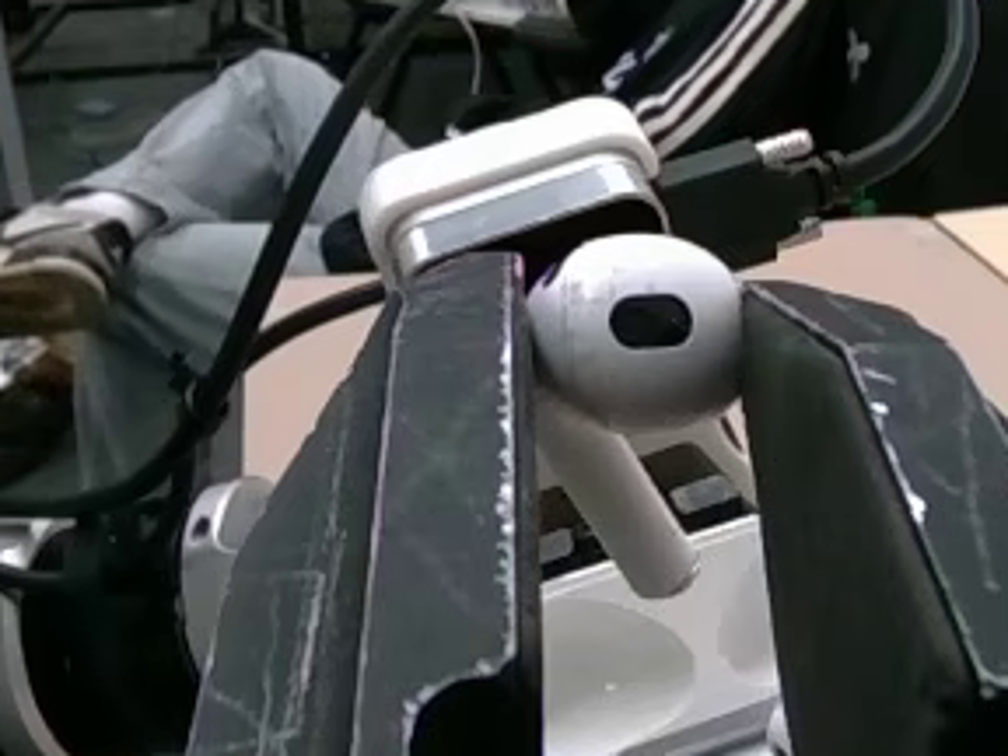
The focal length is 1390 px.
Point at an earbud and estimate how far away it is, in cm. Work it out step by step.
Location: (635, 323)
Edge pixels: (635, 236), (635, 432)
Size in the image = 432 - 236 = 196 px
Actual size ≈ 1.5 cm
Distance from the camera = focal length * actual size / size in the image = 1390 * 1.5 / 196 = 10.6 cm
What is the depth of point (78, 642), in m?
0.31
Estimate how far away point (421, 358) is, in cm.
7.9
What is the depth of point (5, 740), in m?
0.31
